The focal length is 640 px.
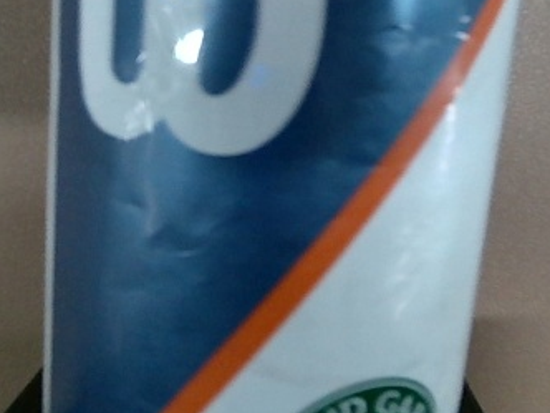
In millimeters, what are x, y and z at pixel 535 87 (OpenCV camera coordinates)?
(58, -26, 138)

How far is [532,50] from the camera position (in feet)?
0.446

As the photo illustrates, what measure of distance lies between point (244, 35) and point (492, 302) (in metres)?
0.103

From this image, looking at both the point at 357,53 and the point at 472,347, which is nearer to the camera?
the point at 357,53

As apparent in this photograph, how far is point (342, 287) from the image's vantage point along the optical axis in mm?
89

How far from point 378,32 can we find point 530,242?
0.292ft

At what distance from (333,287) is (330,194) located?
13 millimetres

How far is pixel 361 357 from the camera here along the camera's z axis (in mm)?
92

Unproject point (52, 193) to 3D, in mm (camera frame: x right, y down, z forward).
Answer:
(-34, -2, 100)

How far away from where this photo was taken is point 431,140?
0.275 feet

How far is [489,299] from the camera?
153 mm

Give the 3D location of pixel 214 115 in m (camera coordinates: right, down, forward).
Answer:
(-0.008, -0.012, 0.082)

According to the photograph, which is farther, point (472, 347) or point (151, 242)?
point (472, 347)

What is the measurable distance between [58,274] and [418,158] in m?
0.056

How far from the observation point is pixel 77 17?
0.084 meters

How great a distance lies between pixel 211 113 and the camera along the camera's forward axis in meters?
0.082

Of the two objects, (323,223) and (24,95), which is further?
(24,95)

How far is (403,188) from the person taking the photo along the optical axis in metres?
0.085

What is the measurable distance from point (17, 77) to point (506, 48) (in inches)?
3.95

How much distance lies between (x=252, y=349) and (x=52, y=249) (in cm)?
3.5

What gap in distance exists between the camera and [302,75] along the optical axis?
0.080 metres
